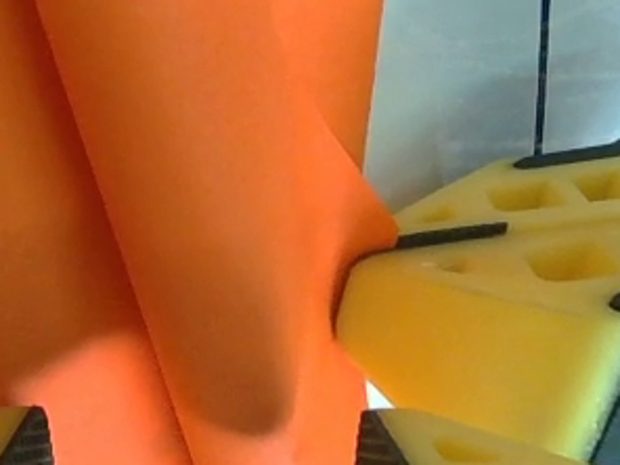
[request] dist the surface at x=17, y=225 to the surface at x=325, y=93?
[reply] 5.3 cm
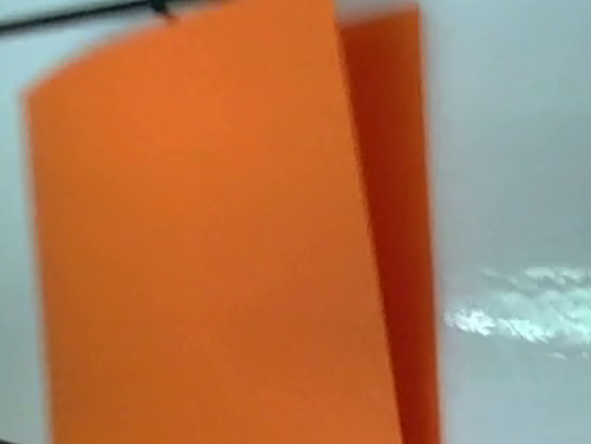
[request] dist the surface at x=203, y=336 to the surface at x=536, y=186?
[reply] 7.2 cm
